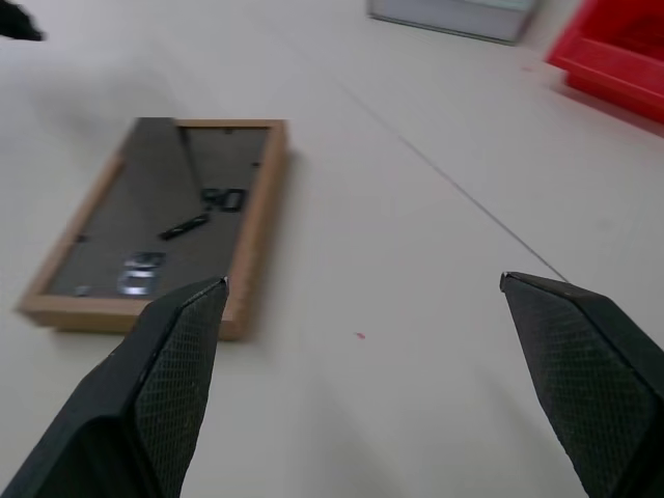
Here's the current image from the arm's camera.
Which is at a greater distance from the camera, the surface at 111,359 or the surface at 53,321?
the surface at 53,321

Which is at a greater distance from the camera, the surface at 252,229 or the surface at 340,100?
the surface at 340,100

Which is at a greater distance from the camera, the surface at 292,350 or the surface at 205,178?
the surface at 205,178

